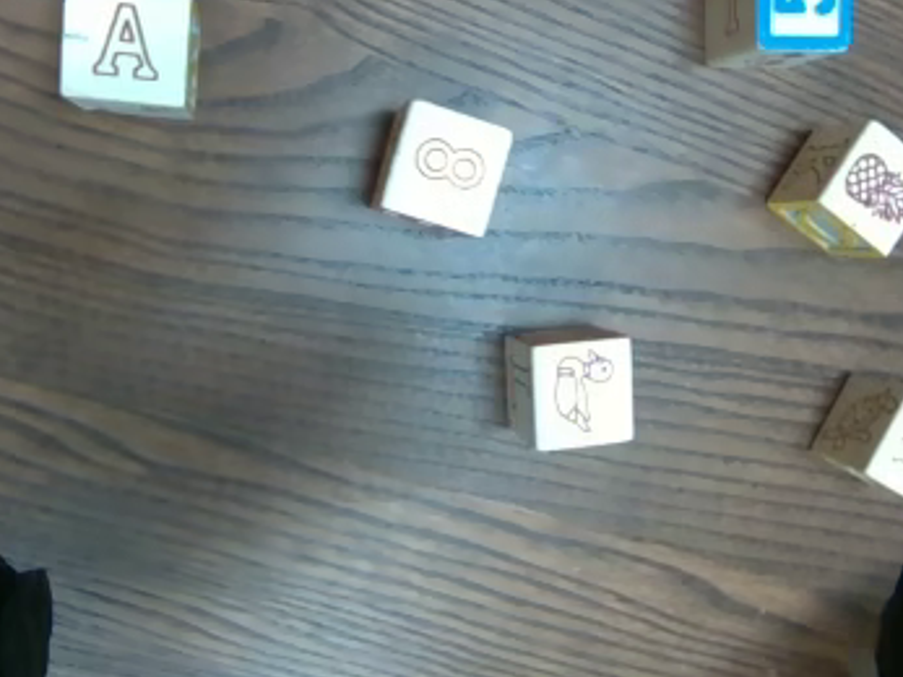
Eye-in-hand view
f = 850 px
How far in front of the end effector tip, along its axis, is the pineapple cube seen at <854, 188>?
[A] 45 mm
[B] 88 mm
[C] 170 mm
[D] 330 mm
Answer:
[C]
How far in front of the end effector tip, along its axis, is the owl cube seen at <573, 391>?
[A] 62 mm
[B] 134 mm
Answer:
[B]
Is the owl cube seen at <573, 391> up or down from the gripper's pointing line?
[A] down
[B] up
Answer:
[A]
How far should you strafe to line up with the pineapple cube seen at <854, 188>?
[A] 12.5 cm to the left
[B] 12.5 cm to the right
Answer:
[B]
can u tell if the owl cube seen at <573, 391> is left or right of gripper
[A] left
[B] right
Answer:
[B]
